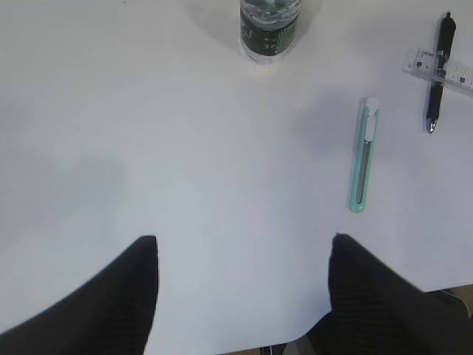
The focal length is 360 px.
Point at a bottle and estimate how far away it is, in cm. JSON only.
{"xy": [268, 21], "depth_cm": 33.9}
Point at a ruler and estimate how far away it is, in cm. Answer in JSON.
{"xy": [419, 64], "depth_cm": 42.2}
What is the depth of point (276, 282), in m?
0.38
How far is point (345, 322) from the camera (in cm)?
10.5
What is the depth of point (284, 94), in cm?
42.0
